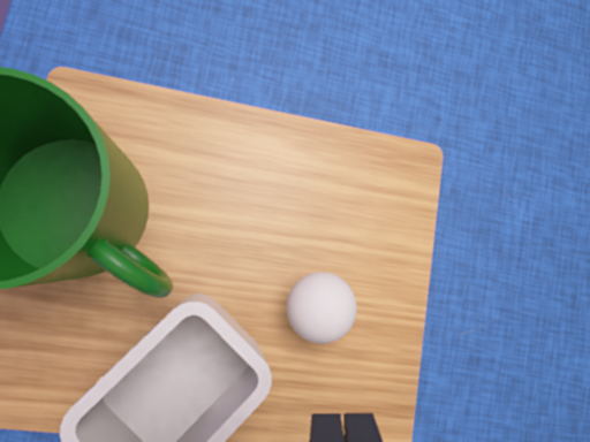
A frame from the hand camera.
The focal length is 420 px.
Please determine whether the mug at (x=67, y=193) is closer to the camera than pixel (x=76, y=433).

no

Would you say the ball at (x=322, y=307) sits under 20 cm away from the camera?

no

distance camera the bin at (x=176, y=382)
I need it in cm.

26 cm

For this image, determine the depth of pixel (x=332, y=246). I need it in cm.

29 cm

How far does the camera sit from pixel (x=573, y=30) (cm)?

34 cm

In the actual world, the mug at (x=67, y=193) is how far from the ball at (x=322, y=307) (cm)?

17 cm

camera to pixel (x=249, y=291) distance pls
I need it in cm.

27 cm

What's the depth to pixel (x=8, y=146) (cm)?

23 cm

